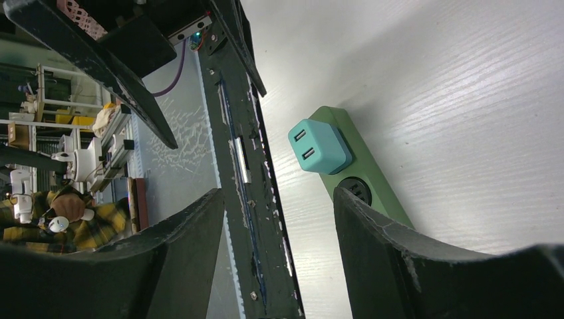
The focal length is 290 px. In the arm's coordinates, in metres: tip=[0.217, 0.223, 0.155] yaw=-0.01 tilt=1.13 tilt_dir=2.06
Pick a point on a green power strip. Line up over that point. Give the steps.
Green power strip: at (363, 169)
Going straight down, the gripper lands at: (398, 182)
Error right in the picture ≈ -0.018 m
Error up in the picture ≈ 0.012 m
Picture right, in the arm's axes = (cos(yaw), sin(yaw)) = (cos(-0.01), sin(-0.01)) = (1.000, -0.010)
Picture up, in the arm's axes = (-sin(yaw), cos(yaw)) = (0.010, 1.000)
Move = error right × picture right + error up × picture up = -0.018 × (1.000, -0.010) + 0.012 × (0.010, 1.000) = (-0.018, 0.012) m
Target = tip + move = (0.217, 0.223) + (-0.018, 0.012) = (0.199, 0.235) m
Length of the move = √((-0.018)² + 0.012²) = 0.022 m
Lined up already (within 0.02 m)? 0.022 ≥ 0.02, so no
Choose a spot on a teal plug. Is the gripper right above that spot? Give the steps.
Teal plug: at (322, 152)
Going straight down, the gripper lands at: (398, 182)
Error right in the picture ≈ -0.027 m
Error up in the picture ≈ 0.026 m
Picture right, in the arm's axes = (cos(yaw), sin(yaw)) = (cos(-0.01), sin(-0.01)) = (1.000, -0.010)
Picture up, in the arm's axes = (-sin(yaw), cos(yaw)) = (0.010, 1.000)
Move = error right × picture right + error up × picture up = -0.027 × (1.000, -0.010) + 0.026 × (0.010, 1.000) = (-0.027, 0.026) m
Target = tip + move = (0.217, 0.223) + (-0.027, 0.026) = (0.190, 0.249) m
Length of the move = √((-0.027)² + 0.026²) = 0.037 m
Lined up (within 0.02 m)? 0.037 ≥ 0.02, so no
